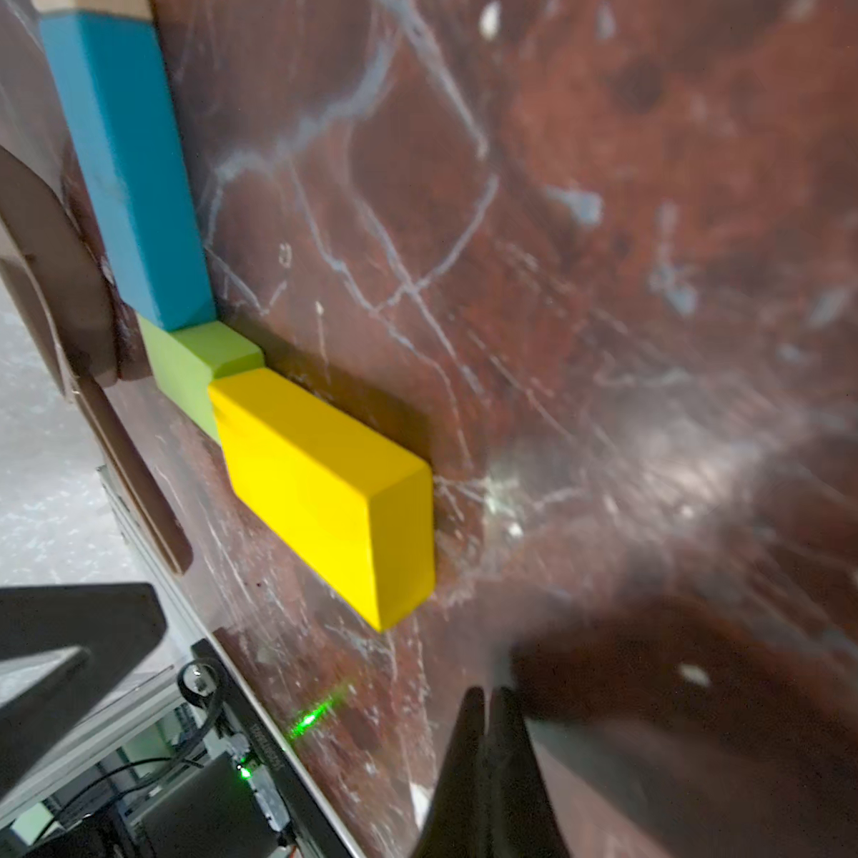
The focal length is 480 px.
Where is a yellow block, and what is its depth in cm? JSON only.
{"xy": [341, 492], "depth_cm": 8.2}
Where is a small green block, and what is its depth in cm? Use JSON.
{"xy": [203, 352], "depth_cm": 11.6}
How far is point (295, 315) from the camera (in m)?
0.10
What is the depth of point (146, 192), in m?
0.11
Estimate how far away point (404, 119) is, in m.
0.07
